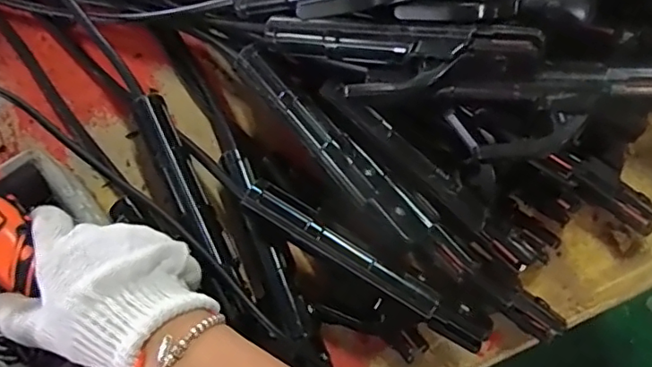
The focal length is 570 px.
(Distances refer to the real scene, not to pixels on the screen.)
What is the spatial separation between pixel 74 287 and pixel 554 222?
14.41 inches

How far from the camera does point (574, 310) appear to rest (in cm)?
45.7

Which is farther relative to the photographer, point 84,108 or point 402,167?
point 84,108

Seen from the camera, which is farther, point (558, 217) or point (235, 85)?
point (235, 85)

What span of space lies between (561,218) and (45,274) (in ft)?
1.227

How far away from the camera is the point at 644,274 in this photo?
467 millimetres

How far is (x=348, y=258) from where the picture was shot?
0.400 metres

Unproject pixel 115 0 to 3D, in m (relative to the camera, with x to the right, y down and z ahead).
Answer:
(-0.188, -0.164, 0.513)

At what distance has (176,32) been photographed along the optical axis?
516mm

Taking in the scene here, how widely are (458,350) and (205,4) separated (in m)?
0.339

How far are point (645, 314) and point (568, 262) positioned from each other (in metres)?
0.960

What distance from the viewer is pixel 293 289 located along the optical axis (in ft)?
1.388

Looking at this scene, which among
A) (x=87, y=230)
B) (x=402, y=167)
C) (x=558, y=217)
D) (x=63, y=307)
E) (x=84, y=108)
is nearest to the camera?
(x=63, y=307)

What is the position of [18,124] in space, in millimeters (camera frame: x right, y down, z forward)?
(-272, -52, 510)

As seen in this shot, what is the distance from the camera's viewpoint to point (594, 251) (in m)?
0.473

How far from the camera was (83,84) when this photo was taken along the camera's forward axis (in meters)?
0.520

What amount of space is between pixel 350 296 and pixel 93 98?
0.293m

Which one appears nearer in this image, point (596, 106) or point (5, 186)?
point (596, 106)

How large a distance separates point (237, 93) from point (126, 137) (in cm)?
10.5

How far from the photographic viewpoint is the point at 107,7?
20.34 inches

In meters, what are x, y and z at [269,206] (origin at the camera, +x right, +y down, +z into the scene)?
(-0.041, 0.016, 0.411)

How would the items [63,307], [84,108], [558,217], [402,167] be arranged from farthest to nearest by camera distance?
[84,108] > [558,217] > [402,167] > [63,307]

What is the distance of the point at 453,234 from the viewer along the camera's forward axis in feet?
1.323
